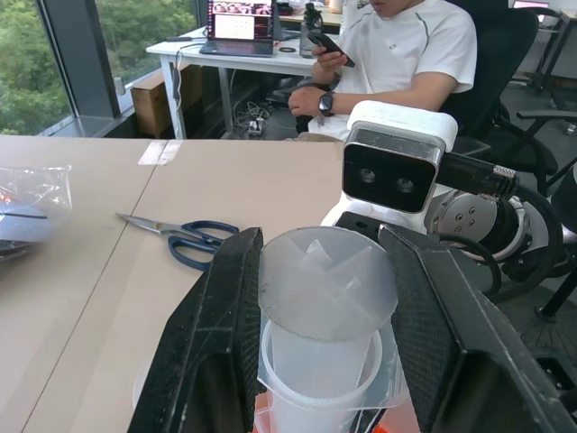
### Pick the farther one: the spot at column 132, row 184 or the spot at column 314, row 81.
The spot at column 314, row 81.

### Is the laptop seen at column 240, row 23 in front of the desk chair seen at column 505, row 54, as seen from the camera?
No.

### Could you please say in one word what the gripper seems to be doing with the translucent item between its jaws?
Holding

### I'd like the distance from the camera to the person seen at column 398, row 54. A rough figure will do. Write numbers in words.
Ninety-eight centimetres.

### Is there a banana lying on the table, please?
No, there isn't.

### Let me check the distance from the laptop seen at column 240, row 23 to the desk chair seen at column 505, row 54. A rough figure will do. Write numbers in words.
Ninety-eight centimetres.

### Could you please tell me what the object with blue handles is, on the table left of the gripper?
A pair of scissors

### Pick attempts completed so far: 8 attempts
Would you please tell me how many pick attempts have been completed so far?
So far, 8 attempts have been completed.

